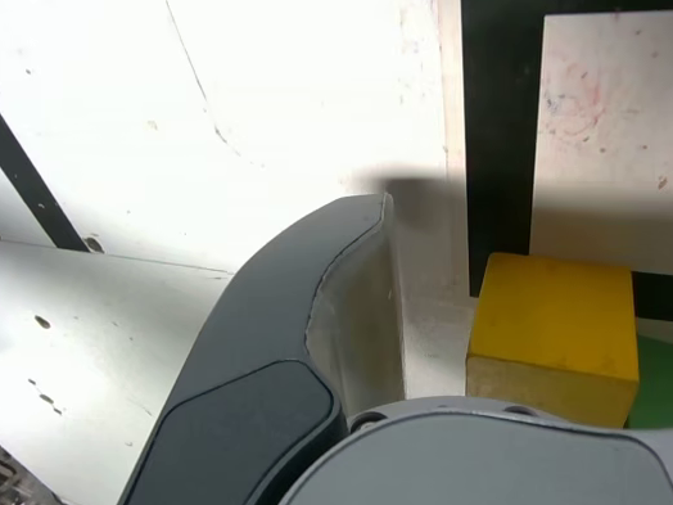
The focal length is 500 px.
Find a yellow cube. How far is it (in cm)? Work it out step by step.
Position in the image: (552, 345)
Endpoints: (473, 328), (636, 350)
Size in the image = √((636 - 473)² + (350 - 328)²) = 164 px
True size ≈ 4.0 cm
Distance = focal length · true size / size in the image = 500 · 4.0 / 164 = 12.2 cm
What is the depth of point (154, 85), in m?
0.15
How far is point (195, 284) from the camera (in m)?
0.21
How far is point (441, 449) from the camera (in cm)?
5.8
